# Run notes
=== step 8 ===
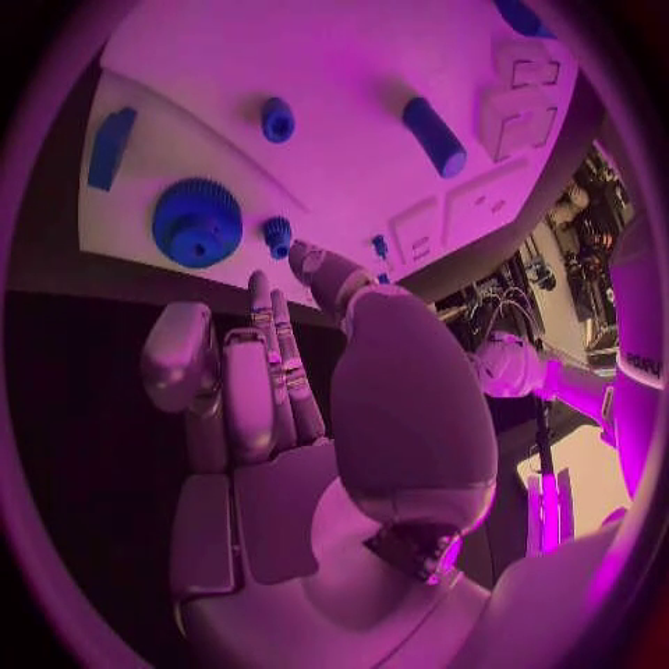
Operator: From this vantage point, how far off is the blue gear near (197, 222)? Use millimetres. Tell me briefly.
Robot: 84 millimetres.
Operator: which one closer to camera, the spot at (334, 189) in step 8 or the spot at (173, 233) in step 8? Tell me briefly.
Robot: The spot at (173, 233) in step 8 is in front.
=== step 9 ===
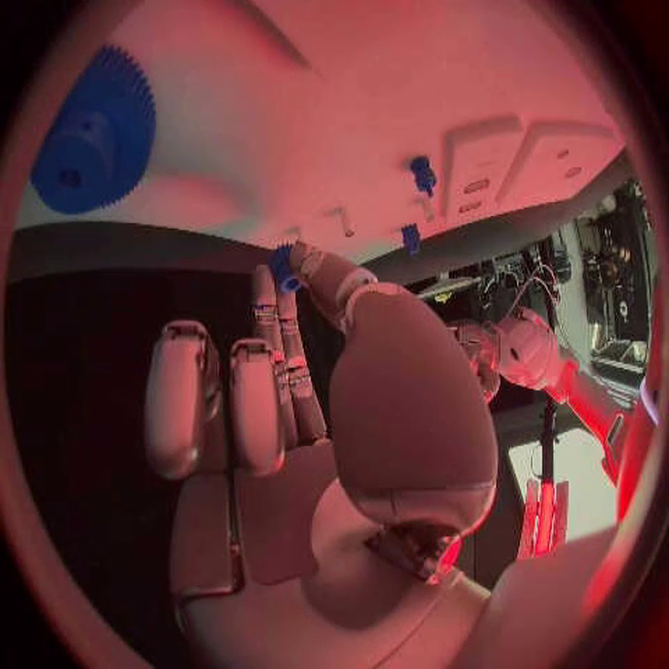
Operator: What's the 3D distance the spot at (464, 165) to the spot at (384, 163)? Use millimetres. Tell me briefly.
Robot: Straight line: 58 millimetres.
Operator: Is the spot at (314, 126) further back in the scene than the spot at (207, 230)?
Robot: nope
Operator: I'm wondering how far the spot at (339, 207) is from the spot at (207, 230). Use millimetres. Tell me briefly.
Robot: Just about 103 millimetres.
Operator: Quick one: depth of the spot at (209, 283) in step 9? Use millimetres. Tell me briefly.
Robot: The camera is 191 millimetres from the spot at (209, 283) in step 9.
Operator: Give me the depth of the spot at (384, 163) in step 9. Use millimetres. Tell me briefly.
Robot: That's 97 millimetres.
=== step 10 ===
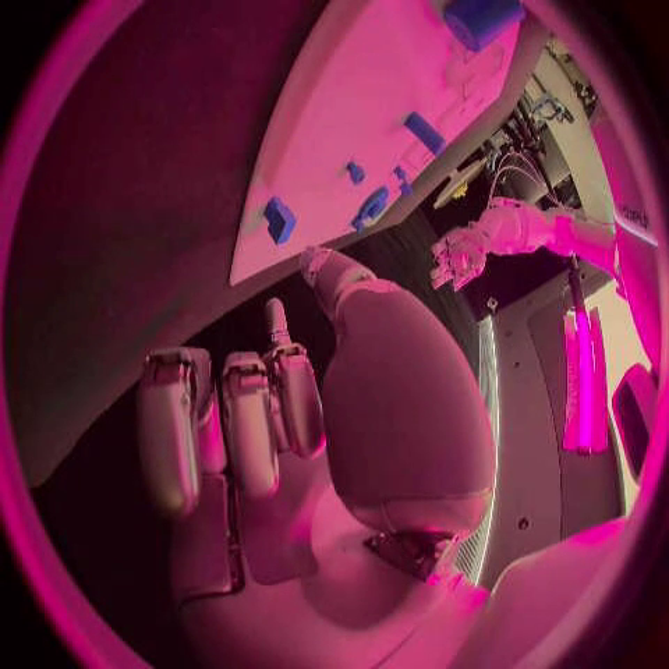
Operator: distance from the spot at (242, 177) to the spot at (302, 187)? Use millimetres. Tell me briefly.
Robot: That's roughly 47 millimetres.
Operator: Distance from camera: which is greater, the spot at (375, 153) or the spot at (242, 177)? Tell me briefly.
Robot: That's the spot at (375, 153).
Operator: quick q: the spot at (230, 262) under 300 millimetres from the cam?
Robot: yep
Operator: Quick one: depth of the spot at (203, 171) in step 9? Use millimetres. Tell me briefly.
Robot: It's roughly 68 millimetres from the lens.
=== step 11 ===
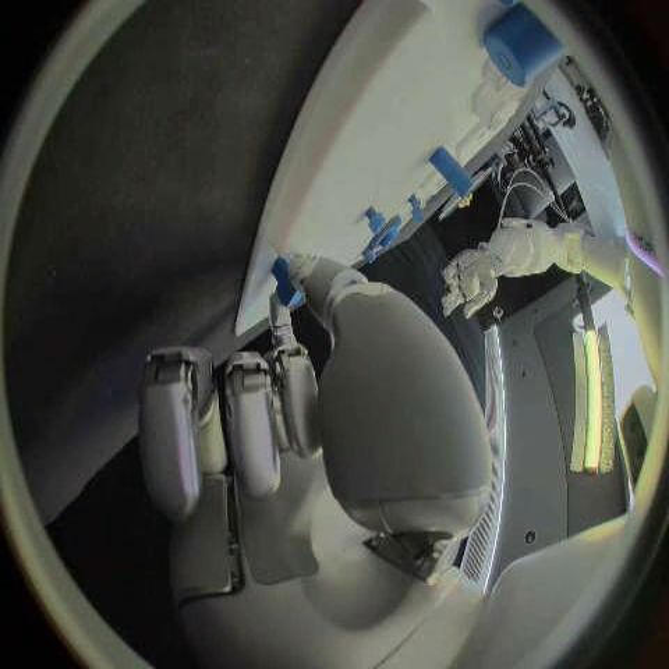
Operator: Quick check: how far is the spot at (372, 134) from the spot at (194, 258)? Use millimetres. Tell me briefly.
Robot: Close to 91 millimetres.
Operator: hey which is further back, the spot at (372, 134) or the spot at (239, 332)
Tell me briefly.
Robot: Looks like the spot at (239, 332).
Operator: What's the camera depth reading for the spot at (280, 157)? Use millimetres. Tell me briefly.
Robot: About 67 millimetres.
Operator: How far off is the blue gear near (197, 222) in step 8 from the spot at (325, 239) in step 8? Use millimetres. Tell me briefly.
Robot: roughly 114 millimetres
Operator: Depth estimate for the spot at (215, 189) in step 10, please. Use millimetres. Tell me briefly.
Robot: Roughly 92 millimetres.
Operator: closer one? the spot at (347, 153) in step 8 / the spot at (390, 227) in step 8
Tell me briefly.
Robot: The spot at (347, 153) in step 8 is closer.
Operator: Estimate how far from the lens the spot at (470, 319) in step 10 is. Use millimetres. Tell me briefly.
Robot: That's 2020 millimetres.
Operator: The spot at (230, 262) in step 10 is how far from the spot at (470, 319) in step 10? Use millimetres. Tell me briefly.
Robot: Looks like 2665 millimetres.
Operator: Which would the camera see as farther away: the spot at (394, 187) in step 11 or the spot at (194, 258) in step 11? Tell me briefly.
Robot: The farther one is the spot at (394, 187) in step 11.
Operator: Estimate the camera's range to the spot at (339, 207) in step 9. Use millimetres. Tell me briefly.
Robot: That's 138 millimetres.
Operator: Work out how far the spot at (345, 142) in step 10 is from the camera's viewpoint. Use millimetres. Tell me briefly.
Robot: 110 millimetres, roughly.
